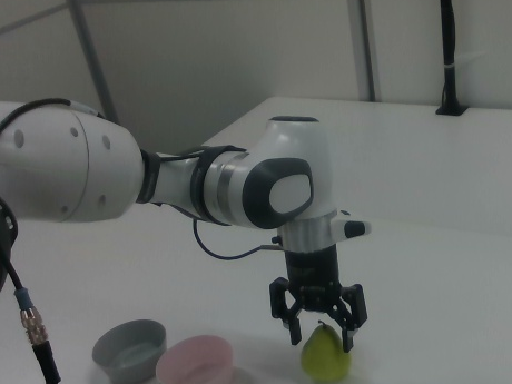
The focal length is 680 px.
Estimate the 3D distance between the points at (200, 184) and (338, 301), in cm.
27.3
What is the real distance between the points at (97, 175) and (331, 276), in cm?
39.8
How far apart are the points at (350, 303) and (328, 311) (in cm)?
3.6
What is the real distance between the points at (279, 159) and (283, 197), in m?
0.048
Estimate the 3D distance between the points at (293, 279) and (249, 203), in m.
0.177
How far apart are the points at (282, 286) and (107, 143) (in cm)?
41.5
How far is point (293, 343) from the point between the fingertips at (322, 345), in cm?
4.5
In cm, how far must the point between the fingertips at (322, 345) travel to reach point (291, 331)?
5.2
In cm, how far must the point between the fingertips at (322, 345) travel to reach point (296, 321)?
5.4
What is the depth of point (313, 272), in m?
0.940
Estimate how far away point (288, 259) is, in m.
0.948
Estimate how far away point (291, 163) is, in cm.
84.8
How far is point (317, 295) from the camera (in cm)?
97.0
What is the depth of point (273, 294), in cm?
101.0
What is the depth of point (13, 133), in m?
0.580
